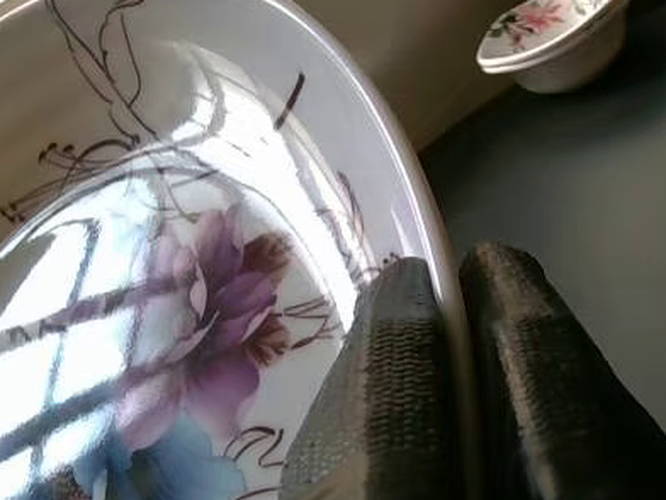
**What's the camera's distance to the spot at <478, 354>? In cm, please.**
7.7cm

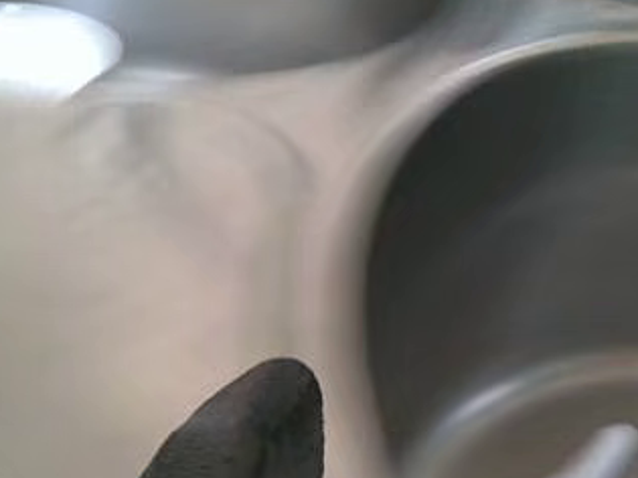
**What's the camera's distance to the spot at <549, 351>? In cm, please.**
33.0cm

